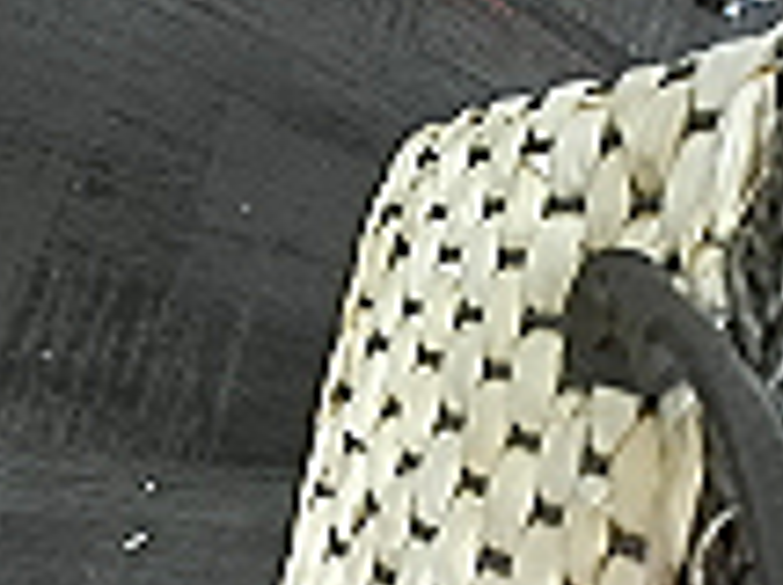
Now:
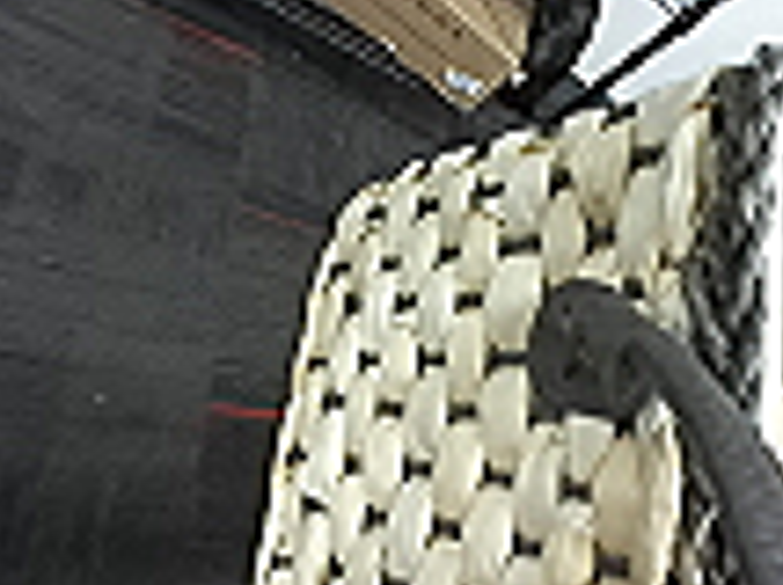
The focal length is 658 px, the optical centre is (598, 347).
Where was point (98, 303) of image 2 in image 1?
[238, 117]
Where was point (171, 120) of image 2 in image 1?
out of view
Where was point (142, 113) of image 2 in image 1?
out of view
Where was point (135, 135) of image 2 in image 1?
out of view
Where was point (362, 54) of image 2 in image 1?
out of view
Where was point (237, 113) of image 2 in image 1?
out of view
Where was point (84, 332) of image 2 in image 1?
[217, 155]
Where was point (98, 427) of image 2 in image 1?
[220, 284]
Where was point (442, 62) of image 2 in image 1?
out of view
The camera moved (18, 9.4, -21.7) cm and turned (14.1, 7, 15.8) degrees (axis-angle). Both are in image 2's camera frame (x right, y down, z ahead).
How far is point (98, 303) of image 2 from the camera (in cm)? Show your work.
In image 1: (238, 117)
Lens distortion: small
With the camera's turn undone = (238, 117) rotated by (-14.1, -7, -15.8) degrees = (112, 395)
Disparity in y = 395 - 303 = 92 px
Pixels from centre = 395 - 347 = 48 px
Depth = (focal length × move down - pixels from centre × move ahead) / disparity = (658 × 9.4 - 48 × (-21.7)) / 92 = (6185.2 - (-1041.6)) / 92 = 7226.8 / 92 = 78.6 cm
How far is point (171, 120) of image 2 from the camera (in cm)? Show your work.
In image 1: out of view, so can't triangulate
Estimated depth ≈ 92.6 cm
